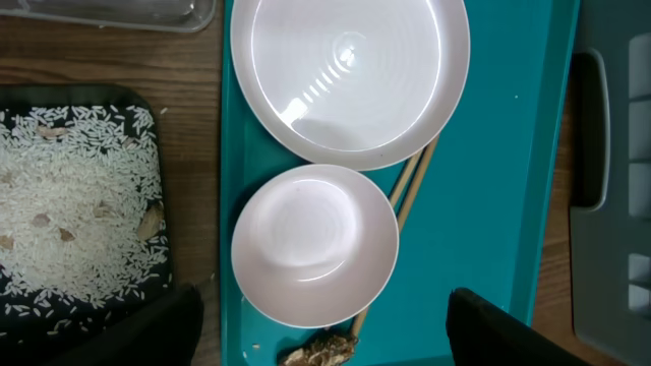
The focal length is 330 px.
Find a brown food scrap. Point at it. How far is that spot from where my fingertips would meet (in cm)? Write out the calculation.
Where the fingertips would meet: pixel (323, 300), depth ≈ 9.5 cm
Brown food scrap: pixel (148, 230), depth ≈ 24.3 cm
Forward = object depth - fingertip depth = 24.3 - 9.5 = 14.8 cm
Right of the fingertips ≈ -13.1 cm
Down from the fingertips ≈ 0.1 cm
Straight-line distance = √(forward² + right² + down²) = √(14.8² + (-13.1)² + 0.1²) = 19.8 cm
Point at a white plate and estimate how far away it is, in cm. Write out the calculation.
Location: (351, 65)
Edges: (240, 84), (464, 84)
Span in the image = 464 - 240 = 224 px
Physical span ≈ 17.8 cm
Depth = focal length × physical span / span in the image = 330 × 17.8 / 224 = 26.2 cm
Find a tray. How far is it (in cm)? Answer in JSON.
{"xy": [473, 234], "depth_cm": 31.8}
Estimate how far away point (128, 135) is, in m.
0.233
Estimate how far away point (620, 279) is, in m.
0.314
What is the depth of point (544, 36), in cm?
30.4
